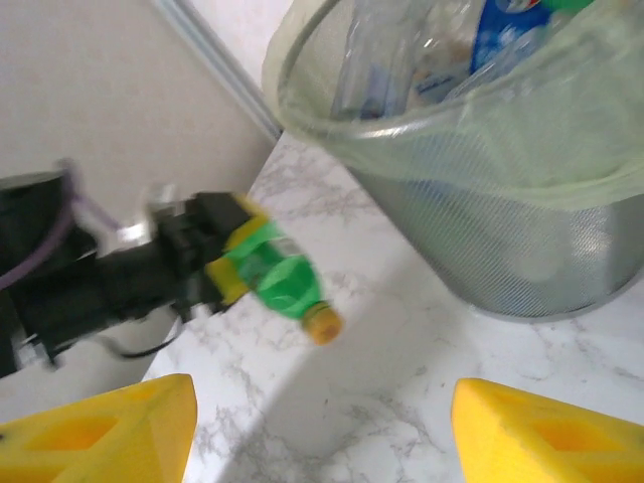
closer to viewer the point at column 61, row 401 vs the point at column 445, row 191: the point at column 445, row 191
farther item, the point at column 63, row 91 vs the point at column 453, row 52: the point at column 63, row 91
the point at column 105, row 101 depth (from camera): 651 millimetres
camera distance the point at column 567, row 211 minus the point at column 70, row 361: -387 millimetres
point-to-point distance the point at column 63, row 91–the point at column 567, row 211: 691 millimetres
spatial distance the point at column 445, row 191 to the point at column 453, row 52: 161 millimetres
